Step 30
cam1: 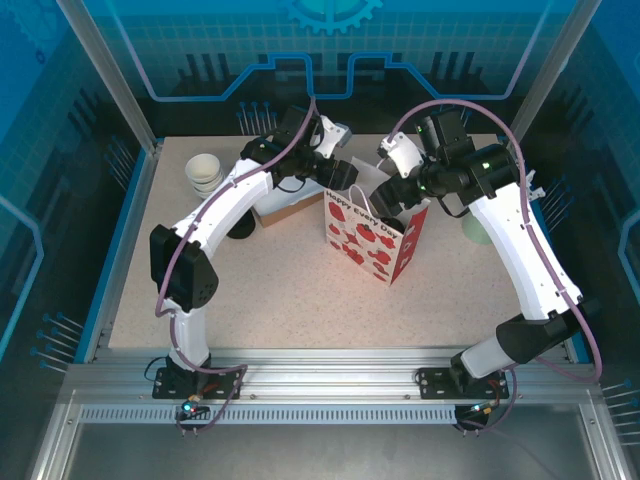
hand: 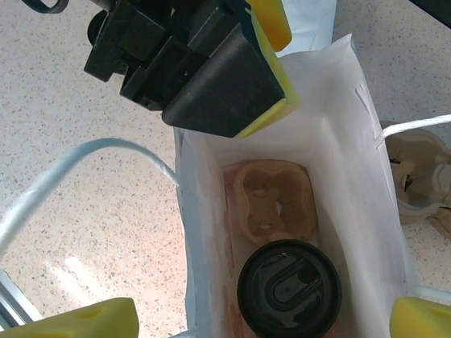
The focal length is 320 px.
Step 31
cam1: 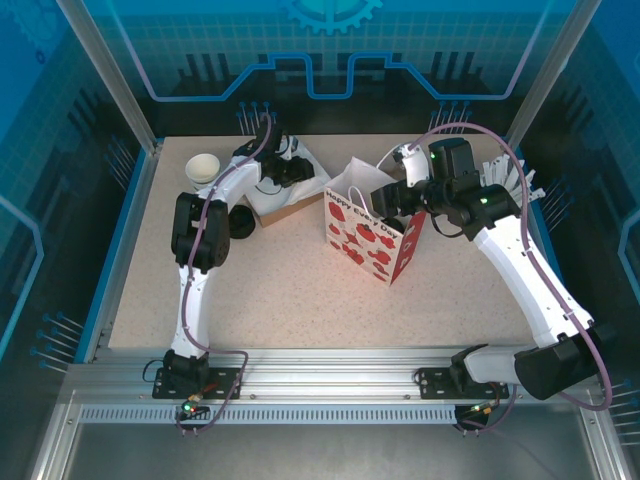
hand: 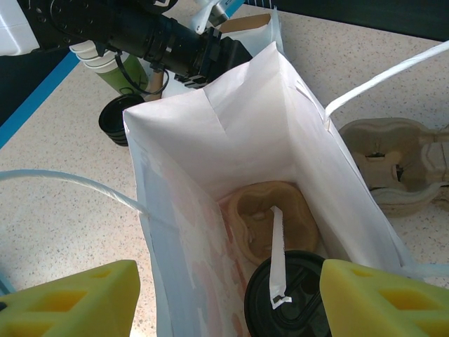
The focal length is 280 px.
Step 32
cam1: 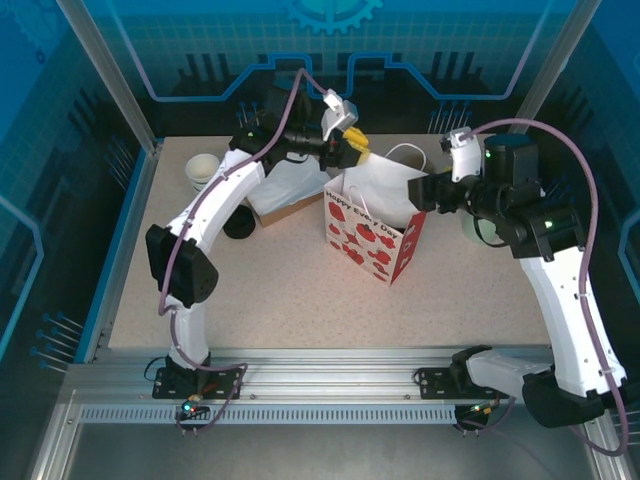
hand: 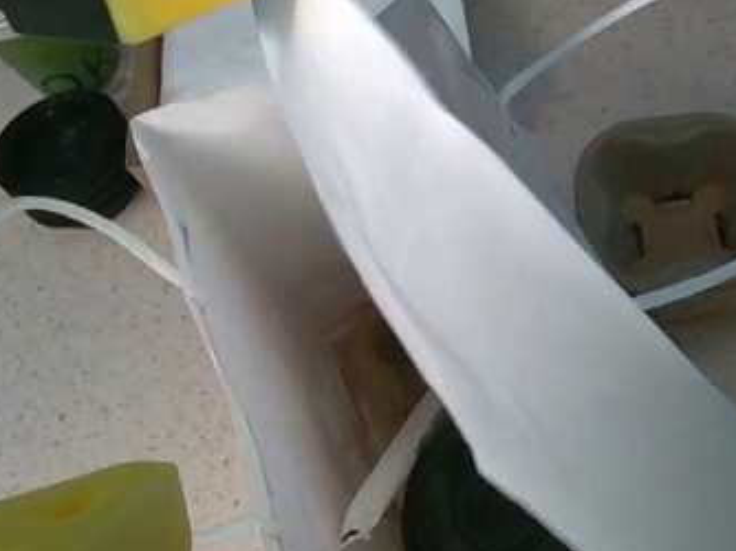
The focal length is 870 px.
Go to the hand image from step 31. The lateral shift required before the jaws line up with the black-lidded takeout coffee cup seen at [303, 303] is 2 inches right.
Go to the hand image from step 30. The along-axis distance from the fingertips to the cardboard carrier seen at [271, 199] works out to 12 inches.
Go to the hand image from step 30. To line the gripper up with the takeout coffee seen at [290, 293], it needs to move 1 inch right.
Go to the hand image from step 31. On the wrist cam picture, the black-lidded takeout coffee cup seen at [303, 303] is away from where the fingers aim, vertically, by 4 inches down.
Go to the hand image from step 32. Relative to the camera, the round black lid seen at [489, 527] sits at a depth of 12 inches.
